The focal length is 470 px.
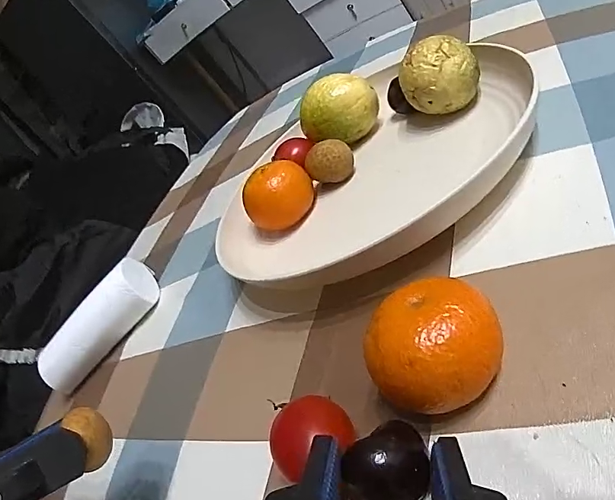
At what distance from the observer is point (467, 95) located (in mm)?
238

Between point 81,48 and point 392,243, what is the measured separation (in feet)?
7.233

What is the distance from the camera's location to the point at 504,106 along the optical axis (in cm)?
22.7

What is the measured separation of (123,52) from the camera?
1836 mm

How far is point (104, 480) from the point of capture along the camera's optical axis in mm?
238

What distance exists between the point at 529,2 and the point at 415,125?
21.1 cm

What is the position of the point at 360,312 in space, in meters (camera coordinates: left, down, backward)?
(-0.022, 0.026, -0.192)

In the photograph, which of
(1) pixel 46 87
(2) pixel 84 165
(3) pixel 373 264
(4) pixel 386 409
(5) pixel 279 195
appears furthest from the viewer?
(1) pixel 46 87

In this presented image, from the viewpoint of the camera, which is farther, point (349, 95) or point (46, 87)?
point (46, 87)

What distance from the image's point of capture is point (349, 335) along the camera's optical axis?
0.187 m

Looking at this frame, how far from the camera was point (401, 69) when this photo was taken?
0.250m

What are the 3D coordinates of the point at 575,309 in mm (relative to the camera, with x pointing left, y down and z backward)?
(-83, 16, -128)

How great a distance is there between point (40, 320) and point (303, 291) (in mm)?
602

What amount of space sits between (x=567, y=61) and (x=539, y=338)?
0.198 meters

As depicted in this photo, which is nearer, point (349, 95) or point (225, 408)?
point (225, 408)

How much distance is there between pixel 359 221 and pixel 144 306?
0.605ft

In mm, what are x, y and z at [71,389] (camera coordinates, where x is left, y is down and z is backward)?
(205, 107, -349)

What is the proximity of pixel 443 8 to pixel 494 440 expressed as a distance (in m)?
1.695

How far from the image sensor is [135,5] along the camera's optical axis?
6.353 ft

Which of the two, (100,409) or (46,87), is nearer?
(100,409)

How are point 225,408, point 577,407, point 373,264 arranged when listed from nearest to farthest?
point 577,407
point 373,264
point 225,408

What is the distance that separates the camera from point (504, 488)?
10.4 centimetres

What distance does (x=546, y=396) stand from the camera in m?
0.115
